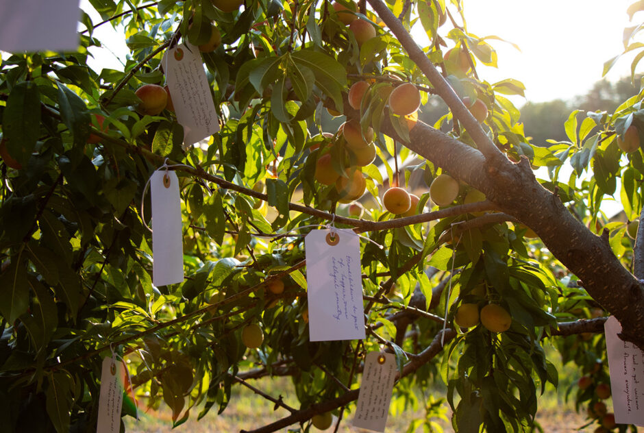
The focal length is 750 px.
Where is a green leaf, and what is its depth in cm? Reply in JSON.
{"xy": [74, 114], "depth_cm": 75.2}
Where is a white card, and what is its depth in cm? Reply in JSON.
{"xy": [166, 229], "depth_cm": 81.4}
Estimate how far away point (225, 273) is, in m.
0.984
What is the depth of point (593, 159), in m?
1.032
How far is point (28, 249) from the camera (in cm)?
83.5
